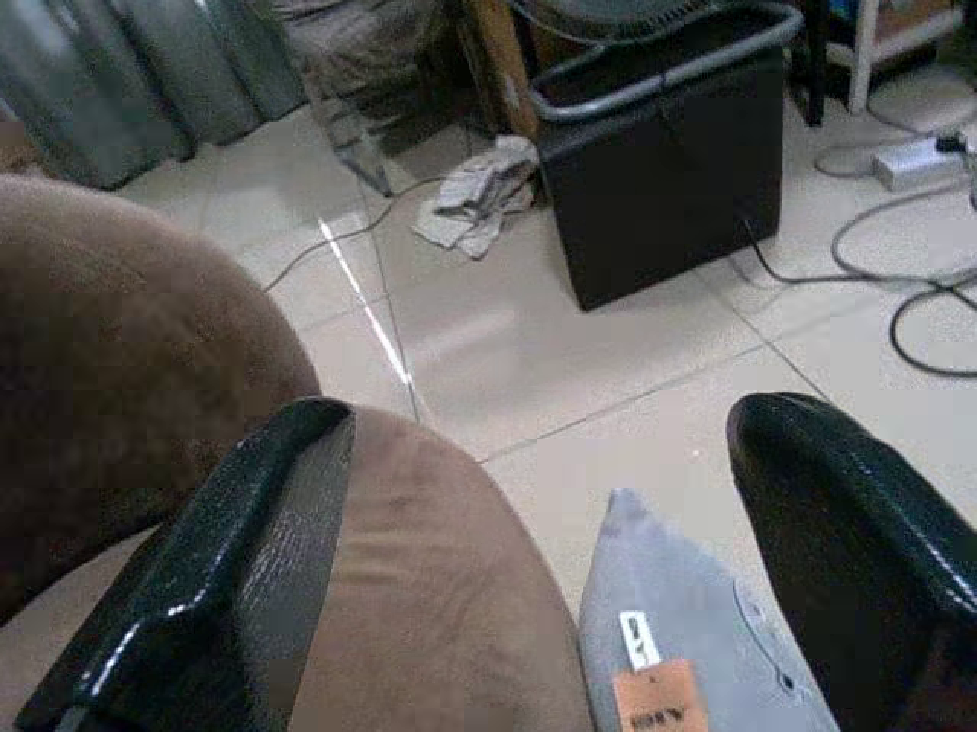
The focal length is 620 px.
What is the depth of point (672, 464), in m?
0.824
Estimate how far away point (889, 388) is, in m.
0.811
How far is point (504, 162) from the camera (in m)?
1.324
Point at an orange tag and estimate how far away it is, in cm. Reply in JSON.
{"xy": [660, 694], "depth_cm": 30.7}
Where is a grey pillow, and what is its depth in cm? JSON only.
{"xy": [649, 571], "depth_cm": 35.8}
